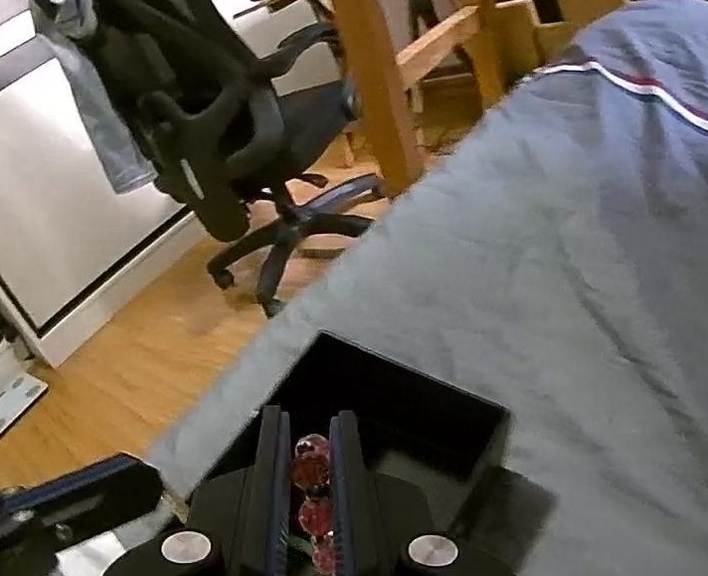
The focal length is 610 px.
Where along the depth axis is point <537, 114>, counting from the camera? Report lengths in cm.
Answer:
47.2
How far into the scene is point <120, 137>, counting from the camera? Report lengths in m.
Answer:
1.320
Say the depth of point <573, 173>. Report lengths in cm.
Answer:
42.0
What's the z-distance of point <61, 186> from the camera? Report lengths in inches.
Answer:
75.0
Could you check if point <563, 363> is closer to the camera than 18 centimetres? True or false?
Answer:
false
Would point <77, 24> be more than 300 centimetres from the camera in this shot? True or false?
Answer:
false
